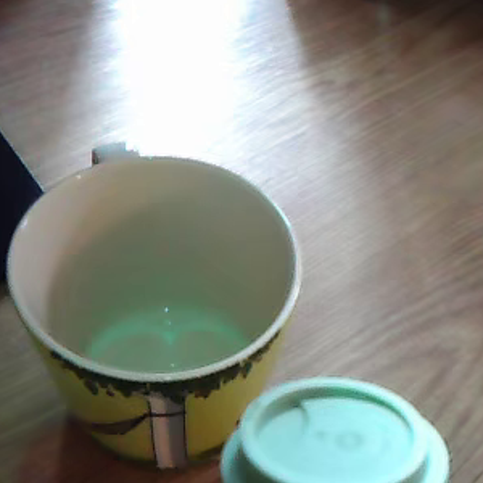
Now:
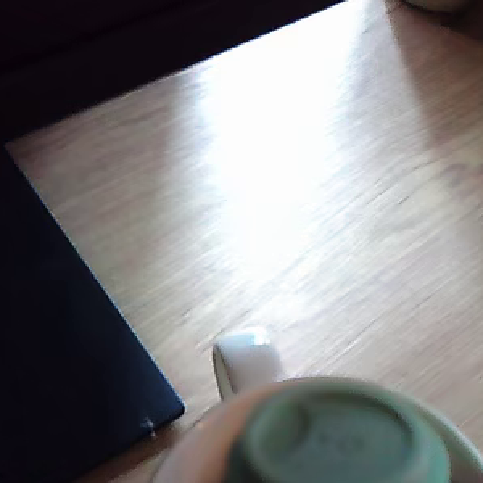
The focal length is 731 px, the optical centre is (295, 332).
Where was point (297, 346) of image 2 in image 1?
hidden
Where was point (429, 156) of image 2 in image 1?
[302, 74]
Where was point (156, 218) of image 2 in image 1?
[65, 107]
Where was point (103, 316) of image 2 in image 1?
[14, 172]
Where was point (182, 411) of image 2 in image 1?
hidden
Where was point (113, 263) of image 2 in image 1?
[25, 138]
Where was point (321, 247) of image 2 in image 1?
[205, 135]
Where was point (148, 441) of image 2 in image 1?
hidden
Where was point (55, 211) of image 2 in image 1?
out of view
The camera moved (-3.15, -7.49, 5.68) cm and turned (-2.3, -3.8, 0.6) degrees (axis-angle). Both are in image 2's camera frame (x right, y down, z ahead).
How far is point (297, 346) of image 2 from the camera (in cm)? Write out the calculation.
Same point in image 1: hidden, so can't triangulate
Depth: about 27.3 cm
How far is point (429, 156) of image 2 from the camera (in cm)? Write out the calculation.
Same point in image 1: (302, 74)
Lens distortion: small
Without the rotation = (302, 74) rotated by (2.3, 3.8, -0.6) degrees = (348, 39)
Shift in y = 39 - 156 = -117 px
Pixels from centre = 39 - 332 = -293 px
Depth = (focal length * move down - pixels from centre * move ahead) / shift = (731 * (-7.49) - (-293) * 5.68) / (-117) = (-5475.19 - (-1664.24)) / (-117) = -3810.95 / (-117) = 32.6 cm
